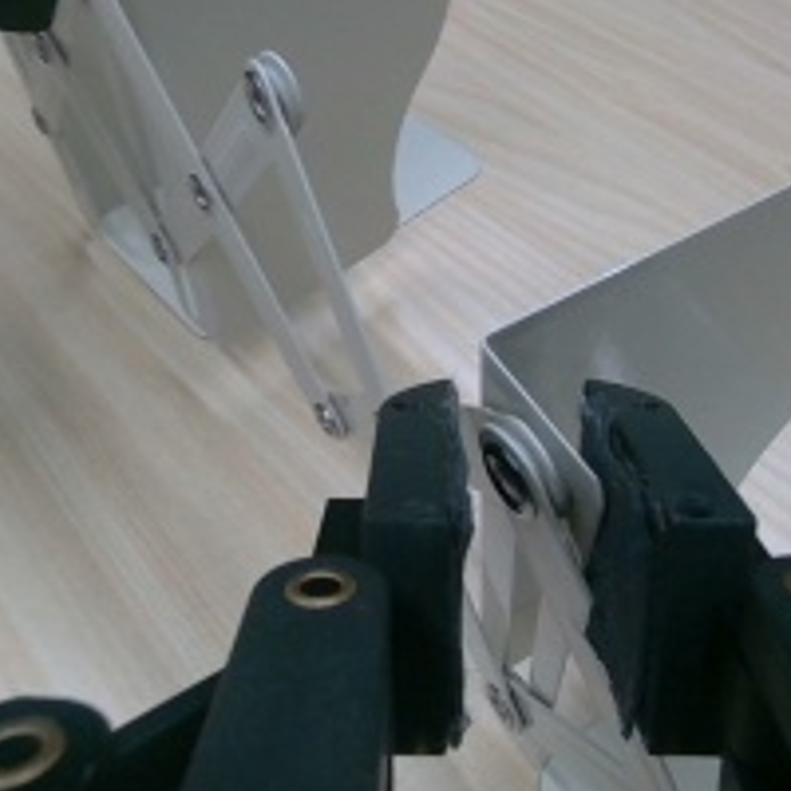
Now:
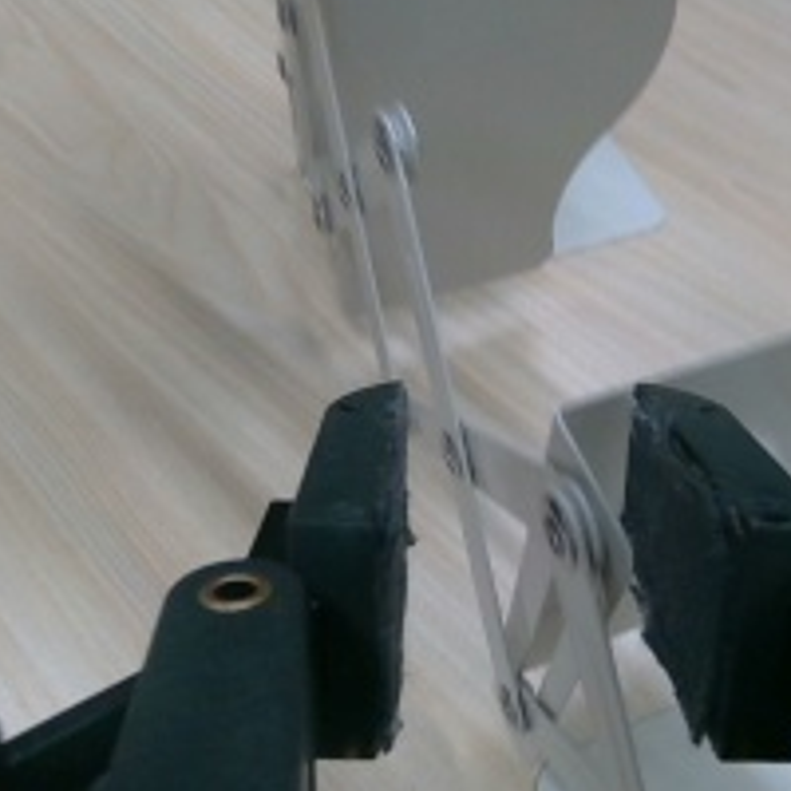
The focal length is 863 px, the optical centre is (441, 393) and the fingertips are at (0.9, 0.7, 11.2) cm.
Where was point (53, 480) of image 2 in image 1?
[61, 462]
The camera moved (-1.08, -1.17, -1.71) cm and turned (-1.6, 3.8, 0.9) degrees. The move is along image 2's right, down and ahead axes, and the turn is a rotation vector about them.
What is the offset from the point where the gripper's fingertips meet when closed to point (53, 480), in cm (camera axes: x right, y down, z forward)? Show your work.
Match in image 1: (61, 462)
Lens distortion: small
With the camera's turn undone = (61, 462) rotated by (1.6, -3.8, -0.9) degrees = (-8, 446)
Parallax in x = -8 - 53 = -61 px
Pixels from centre = -8 - 441 = -449 px
Depth = (focal length * move right - pixels from centre * move ahead) / parallax = (863 * (-1.08) - (-449) * (-1.71)) / (-61) = (-932.04 - 767.79) / (-61) = -1699.83 / (-61) = 27.9 cm
Right of the camera = (x - centre x) * depth / focal length = (53 - 441) * 27.9 / 863 = -12.5 cm
Down from the camera = (y - centre y) * depth / focal length = (480 - 393) * 27.9 / 863 = 2.8 cm
From the fingertips = (right, down, depth) - fingertips = (-12.5, 2.8, 27.9) - (0.9, 0.7, 11.2) = (-13.4, 2.1, 16.7) cm
Would the fingertips close on that exact spot? no
